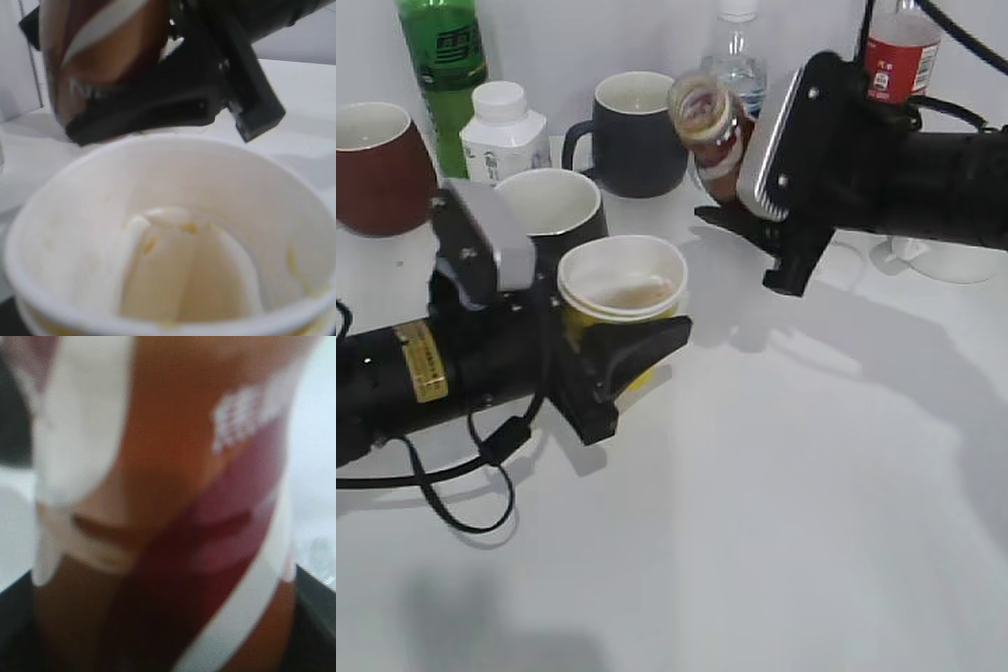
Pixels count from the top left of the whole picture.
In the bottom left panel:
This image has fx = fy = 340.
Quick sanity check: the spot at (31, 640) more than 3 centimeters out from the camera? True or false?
true
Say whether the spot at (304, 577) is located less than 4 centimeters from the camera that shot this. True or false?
false
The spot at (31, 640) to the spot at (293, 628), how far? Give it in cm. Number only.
5.4
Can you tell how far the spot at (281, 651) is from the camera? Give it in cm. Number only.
7.9
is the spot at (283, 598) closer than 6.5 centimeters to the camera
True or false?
false
